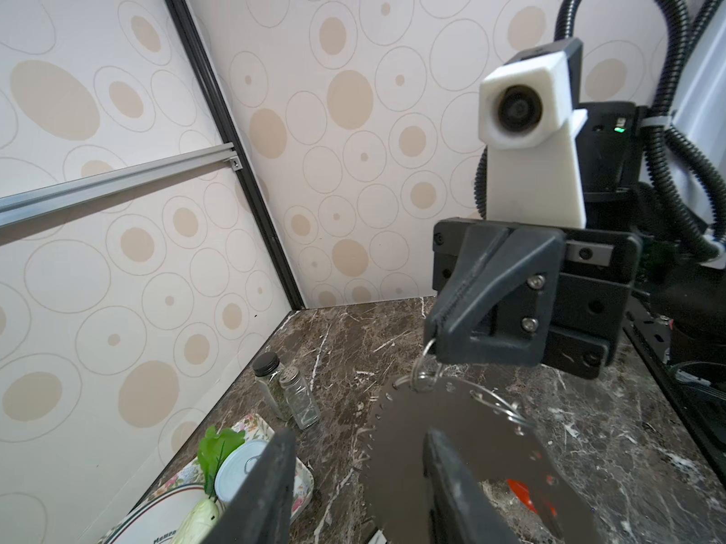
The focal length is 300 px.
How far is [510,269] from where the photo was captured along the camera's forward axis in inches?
5.46

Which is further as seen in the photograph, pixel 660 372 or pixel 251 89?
pixel 251 89

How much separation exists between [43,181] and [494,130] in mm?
600

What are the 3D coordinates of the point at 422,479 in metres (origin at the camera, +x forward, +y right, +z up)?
(0.325, 0.063, -0.207)

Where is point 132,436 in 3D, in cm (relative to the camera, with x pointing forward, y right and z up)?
(50.0, -38.6, -25.7)

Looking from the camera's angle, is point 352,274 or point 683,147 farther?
point 352,274

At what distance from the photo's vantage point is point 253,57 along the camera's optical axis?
2.211 feet

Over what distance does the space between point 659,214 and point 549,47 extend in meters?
0.157

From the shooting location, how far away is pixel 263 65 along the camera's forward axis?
67.6cm

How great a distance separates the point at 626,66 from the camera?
51.2 centimetres

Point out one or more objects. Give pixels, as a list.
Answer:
- red tag (519, 491)
- small wire ring (425, 361)

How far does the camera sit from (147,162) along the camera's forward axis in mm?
541

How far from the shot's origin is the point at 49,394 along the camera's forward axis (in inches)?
16.33

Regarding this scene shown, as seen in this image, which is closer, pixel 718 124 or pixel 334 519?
pixel 718 124

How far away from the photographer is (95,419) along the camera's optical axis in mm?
459

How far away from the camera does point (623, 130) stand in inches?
7.85

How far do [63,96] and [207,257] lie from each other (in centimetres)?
33.1

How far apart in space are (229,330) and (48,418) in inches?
12.89
